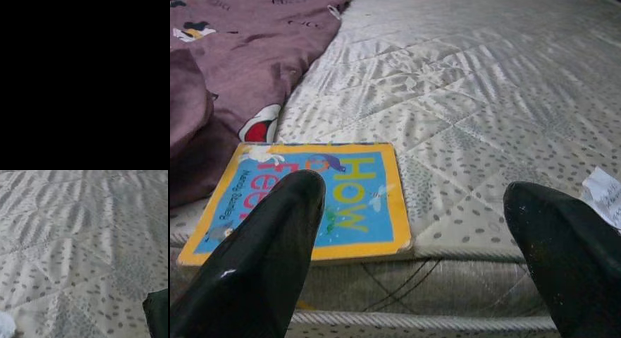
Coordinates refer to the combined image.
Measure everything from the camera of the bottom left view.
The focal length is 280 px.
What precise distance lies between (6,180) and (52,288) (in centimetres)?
36.0

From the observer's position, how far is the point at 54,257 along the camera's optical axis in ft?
1.39

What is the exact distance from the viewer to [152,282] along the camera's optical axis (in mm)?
421

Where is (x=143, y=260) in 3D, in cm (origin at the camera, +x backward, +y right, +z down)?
(-46.4, 8.8, 1.2)

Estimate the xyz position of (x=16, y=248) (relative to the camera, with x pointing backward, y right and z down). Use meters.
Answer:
(-0.426, -0.102, -0.009)

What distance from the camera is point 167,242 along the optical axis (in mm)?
528

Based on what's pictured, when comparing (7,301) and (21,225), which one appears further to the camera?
(21,225)

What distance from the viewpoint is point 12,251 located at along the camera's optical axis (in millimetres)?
418

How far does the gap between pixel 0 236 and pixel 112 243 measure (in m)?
0.18

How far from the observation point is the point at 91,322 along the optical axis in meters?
0.33

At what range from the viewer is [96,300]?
0.36 metres

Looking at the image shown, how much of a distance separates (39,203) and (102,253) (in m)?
0.18

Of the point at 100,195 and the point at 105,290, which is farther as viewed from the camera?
the point at 100,195

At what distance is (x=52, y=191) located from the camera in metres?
0.62

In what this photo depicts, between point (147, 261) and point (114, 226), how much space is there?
0.11 metres

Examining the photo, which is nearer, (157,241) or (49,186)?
(157,241)

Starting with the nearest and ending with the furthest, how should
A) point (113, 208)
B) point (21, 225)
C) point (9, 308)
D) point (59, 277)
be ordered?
point (9, 308) < point (59, 277) < point (21, 225) < point (113, 208)

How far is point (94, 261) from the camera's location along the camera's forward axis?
43.4 centimetres

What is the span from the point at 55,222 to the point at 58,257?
0.11 metres

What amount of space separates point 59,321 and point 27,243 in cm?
16.2

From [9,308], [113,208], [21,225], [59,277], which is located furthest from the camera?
[113,208]

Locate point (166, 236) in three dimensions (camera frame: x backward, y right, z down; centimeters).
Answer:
(-54.4, 14.3, -2.8)

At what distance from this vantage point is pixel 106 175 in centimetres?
76.5
